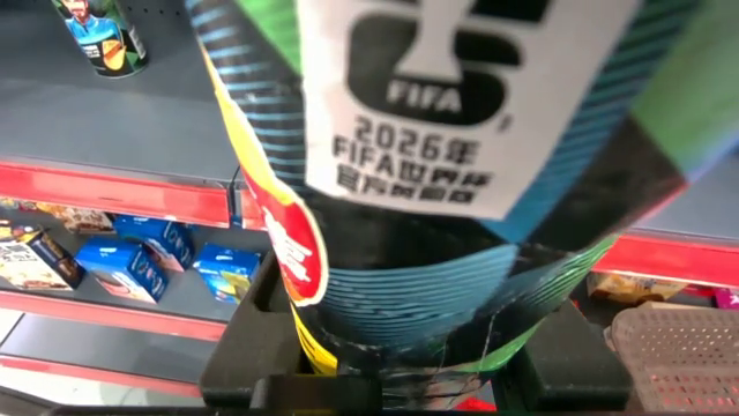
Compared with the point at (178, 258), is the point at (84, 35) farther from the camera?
no
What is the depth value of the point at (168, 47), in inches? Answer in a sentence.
From the lens, the point at (168, 47) is about 20.8 in away.
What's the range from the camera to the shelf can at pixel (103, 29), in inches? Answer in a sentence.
From where the picture was taken, the shelf can at pixel (103, 29) is about 17.5 in away.
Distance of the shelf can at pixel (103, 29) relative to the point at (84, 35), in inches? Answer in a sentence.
Measured in 3D, the distance from the point at (84, 35) to the shelf can at pixel (103, 29) is 0.8 in.
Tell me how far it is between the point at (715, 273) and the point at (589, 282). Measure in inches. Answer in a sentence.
As the crow flies, the point at (715, 273) to the point at (589, 282) is 14.3 in.
